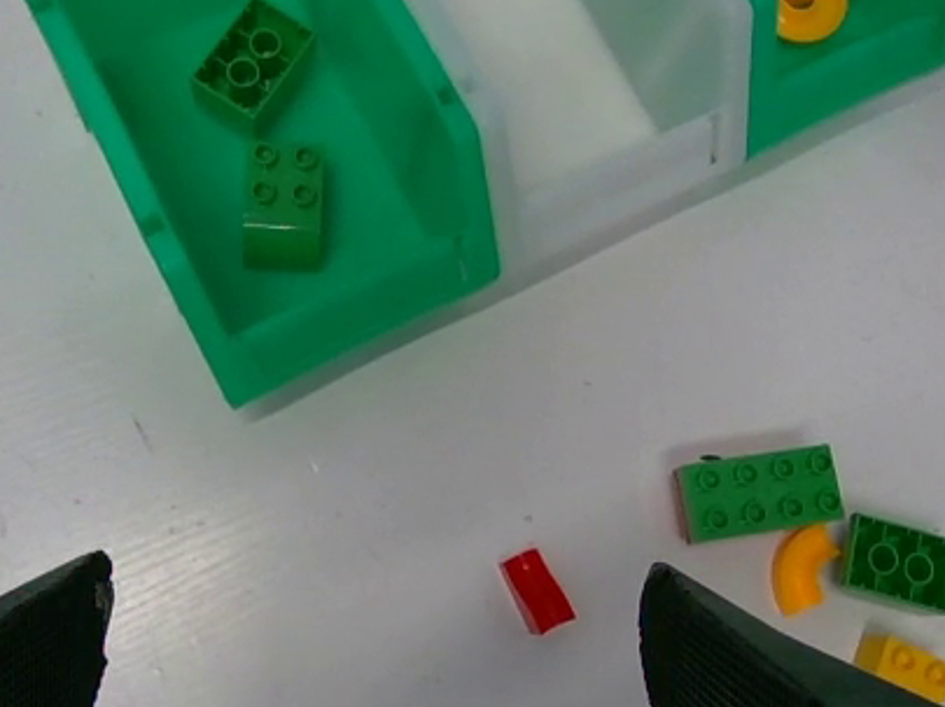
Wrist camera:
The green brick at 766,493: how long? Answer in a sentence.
It's 66 mm long.

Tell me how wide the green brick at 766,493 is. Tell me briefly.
About 31 mm.

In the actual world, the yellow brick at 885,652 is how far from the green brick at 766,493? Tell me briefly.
Around 83 mm, point to point.

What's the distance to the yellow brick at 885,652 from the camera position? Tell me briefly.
Estimated at 369 mm.

